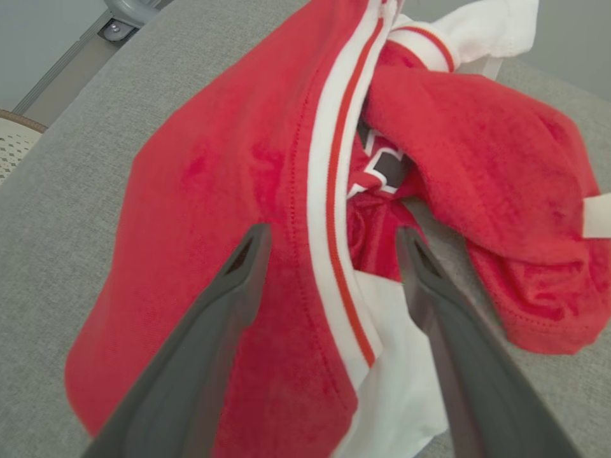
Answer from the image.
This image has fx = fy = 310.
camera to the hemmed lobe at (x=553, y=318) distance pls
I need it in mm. 106 millimetres
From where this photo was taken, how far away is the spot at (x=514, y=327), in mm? 110 millimetres
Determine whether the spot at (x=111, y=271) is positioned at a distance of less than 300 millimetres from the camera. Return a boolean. true
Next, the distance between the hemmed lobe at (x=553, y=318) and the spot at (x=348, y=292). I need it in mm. 77 millimetres
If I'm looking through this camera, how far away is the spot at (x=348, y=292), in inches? 4.0 inches
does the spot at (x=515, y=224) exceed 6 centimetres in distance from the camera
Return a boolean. true
